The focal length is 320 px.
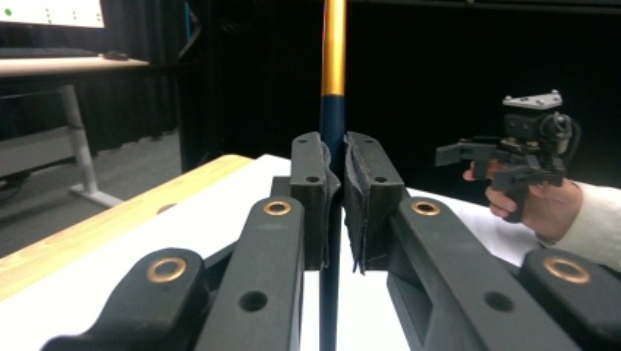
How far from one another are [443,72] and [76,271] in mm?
885

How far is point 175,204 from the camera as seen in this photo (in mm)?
509

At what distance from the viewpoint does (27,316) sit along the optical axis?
0.286 m

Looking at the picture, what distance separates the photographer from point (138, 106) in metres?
2.415

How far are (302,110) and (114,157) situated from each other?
5.969 ft

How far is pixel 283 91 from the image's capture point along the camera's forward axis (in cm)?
119.3

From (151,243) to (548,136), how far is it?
49.6cm

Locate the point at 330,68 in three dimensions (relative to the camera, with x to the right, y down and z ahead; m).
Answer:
(0.007, -0.040, 0.118)

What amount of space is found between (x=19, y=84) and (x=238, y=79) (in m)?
0.688

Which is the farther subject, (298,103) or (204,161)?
(204,161)

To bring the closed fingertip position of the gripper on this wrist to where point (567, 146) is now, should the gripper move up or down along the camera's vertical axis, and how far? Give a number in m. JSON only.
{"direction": "up", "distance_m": 0.040}

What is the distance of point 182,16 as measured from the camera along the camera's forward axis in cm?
245.6

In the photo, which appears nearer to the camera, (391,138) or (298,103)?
(391,138)

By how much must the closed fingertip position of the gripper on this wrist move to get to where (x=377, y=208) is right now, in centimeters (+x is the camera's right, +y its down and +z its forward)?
(0.7, 0.6, -3.1)

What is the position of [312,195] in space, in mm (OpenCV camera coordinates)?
(0, 5, 80)

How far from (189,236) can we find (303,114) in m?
0.829

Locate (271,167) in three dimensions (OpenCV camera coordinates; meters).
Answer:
(-0.079, -0.017, 0.642)

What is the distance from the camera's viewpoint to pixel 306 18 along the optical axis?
1064 millimetres

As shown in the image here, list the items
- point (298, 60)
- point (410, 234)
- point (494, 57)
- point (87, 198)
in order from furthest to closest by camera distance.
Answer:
point (87, 198)
point (298, 60)
point (494, 57)
point (410, 234)

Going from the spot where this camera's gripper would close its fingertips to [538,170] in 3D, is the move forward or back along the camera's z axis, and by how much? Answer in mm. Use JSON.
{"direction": "forward", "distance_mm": 229}

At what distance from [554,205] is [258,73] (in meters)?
1.084

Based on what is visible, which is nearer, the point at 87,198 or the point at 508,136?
the point at 508,136

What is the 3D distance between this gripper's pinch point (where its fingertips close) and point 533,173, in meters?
0.326

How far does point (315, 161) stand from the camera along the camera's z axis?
0.092m

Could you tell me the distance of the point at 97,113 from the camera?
7.107 ft

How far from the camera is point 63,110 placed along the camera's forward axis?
5.234ft

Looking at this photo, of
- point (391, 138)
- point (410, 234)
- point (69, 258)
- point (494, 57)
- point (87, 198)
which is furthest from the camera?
point (87, 198)
